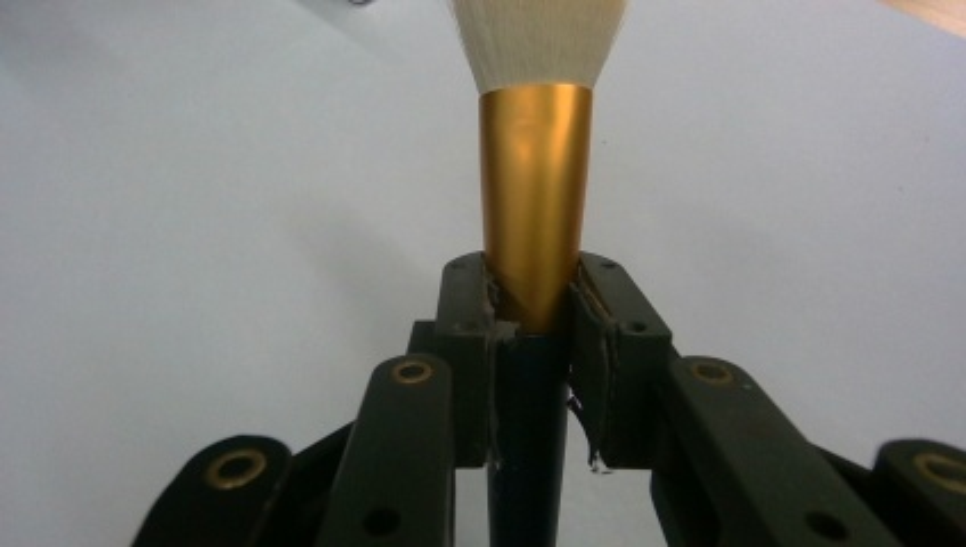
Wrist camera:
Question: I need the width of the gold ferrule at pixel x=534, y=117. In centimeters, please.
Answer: Roughly 1.6 cm.

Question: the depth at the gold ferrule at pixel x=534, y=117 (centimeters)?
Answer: Roughly 7.8 cm.

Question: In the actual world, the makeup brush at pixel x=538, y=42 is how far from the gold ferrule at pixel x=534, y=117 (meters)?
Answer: Roughly 0.011 m.

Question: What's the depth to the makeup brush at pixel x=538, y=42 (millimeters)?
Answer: Roughly 75 mm.

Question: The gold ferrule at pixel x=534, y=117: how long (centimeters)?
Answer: Roughly 4.0 cm.

